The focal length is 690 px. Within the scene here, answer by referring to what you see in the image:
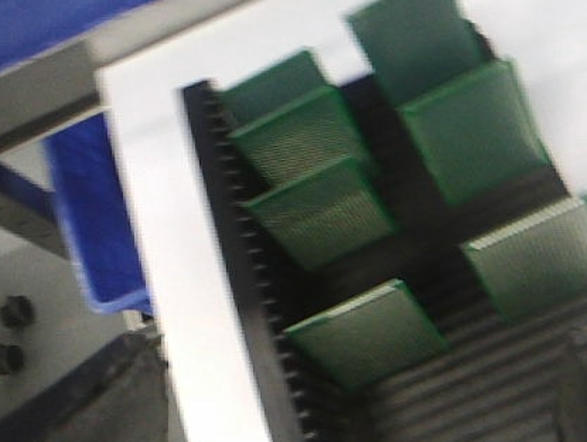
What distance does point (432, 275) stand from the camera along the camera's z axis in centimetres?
38.2

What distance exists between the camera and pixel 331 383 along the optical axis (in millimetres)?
365

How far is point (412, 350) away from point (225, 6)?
0.991 feet

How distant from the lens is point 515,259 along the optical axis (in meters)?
0.319

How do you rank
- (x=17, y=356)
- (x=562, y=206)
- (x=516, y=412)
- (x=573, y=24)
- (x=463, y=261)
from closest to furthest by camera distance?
(x=562, y=206)
(x=516, y=412)
(x=463, y=261)
(x=573, y=24)
(x=17, y=356)

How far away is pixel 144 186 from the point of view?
19.26 inches

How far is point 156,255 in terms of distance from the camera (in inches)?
18.40

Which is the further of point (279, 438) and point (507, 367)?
point (507, 367)

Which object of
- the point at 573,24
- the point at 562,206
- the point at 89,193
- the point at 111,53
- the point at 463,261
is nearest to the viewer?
the point at 562,206

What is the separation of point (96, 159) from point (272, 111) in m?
0.739

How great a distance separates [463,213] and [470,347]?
2.98 inches

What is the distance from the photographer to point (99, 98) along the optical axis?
58.7 cm

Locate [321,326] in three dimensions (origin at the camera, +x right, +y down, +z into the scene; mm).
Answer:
(13, 50, 328)

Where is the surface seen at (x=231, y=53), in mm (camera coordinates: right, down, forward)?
(-45, -123, 513)

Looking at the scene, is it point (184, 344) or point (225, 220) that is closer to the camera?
point (225, 220)

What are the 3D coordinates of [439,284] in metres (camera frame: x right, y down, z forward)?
(0.080, 0.035, 0.378)

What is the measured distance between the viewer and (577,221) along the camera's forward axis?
0.306 m

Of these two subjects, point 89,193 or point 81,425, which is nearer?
point 81,425

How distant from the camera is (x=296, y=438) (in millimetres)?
306

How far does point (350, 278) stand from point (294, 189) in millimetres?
74

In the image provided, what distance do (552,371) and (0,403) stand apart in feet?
4.045

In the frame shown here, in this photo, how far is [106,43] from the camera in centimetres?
52.2

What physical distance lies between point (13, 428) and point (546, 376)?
31.1 cm
